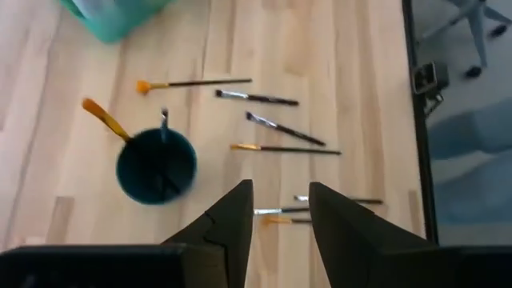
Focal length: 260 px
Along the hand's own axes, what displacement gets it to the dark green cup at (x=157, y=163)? 14.3 cm to the left; 8.1 cm down; 21.3 cm forward
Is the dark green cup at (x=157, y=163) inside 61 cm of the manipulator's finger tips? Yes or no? yes
